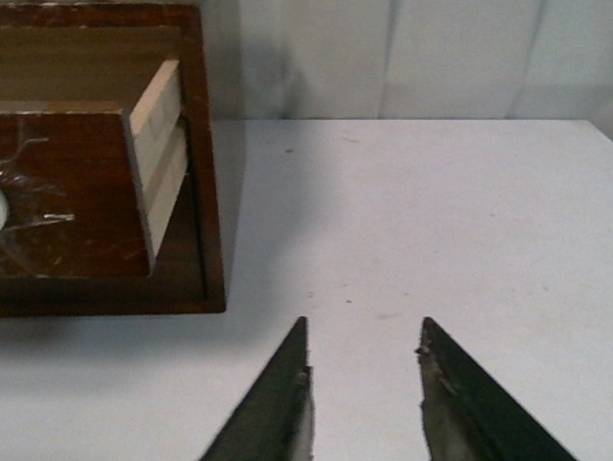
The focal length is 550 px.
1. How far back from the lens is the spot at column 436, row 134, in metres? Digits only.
0.66
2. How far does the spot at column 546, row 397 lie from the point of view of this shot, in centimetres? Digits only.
35
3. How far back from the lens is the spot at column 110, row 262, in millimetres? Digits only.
237
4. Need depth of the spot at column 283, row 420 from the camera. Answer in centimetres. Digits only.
7
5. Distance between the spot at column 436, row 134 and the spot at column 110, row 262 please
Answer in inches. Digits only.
20
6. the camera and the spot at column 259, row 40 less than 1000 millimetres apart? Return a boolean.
True
